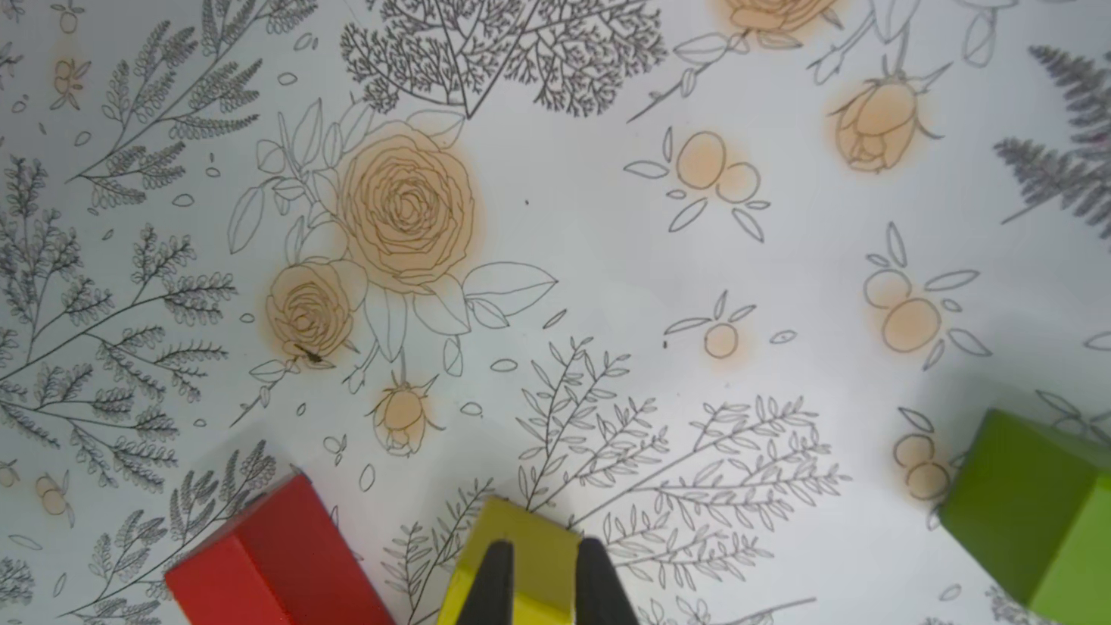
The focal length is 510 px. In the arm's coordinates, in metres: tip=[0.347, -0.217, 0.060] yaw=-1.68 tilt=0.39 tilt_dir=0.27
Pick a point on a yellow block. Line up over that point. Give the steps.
Yellow block: pixel (540, 601)
Where the gripper would land: (562, 450)
Error right in the image ≈ -0.003 m
Error up in the image ≈ -0.022 m
Image right, in the arm's axes = (cos(yaw), sin(yaw)) = (cos(-1.68), sin(-1.68)) = (-0.109, -0.994)
Image up, in the arm's axes = (-sin(yaw), cos(yaw)) = (0.994, -0.109)
Move = error right * image right + error up * image up = -0.003 * (-0.109, -0.994) + (-0.022) * (0.994, -0.109) = (-0.022, 0.005) m
Goal = tip + move = (0.347, -0.217) + (-0.022, 0.005) = (0.325, -0.212) m
Length of the move = sqrt((-0.022)^2 + 0.005^2) = 0.023 m
Lined up already (within 0.02 m)? 0.023 >= 0.02, so no
